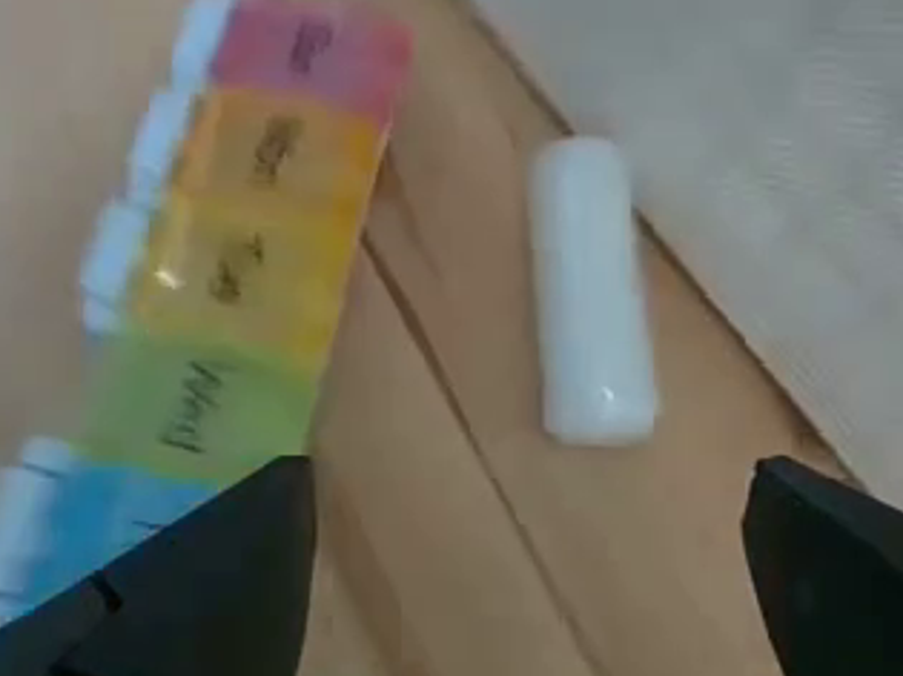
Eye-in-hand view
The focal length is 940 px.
> Measure the width of the white tube at (600, 396) from the image. Use inches. Round it. Leave out the unit.
1
